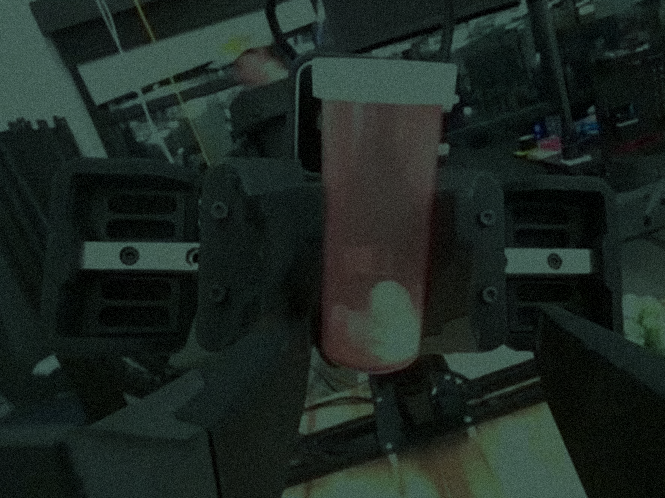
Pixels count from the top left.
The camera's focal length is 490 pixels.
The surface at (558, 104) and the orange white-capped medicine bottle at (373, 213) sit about 365.8 cm from each other.
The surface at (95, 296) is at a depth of 16.4 cm.
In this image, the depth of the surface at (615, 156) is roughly 199.7 cm.
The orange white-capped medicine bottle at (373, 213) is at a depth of 9.9 cm.
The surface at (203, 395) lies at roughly 6.8 cm from the camera.
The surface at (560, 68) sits 322.8 cm from the camera.
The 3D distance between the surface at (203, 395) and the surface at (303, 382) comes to 3.4 cm.
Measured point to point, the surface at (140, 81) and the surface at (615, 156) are 296.6 cm apart.
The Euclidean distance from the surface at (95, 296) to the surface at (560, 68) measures 371.9 cm.
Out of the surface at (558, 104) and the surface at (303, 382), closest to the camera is the surface at (303, 382).
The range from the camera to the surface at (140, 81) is 338.2 cm.
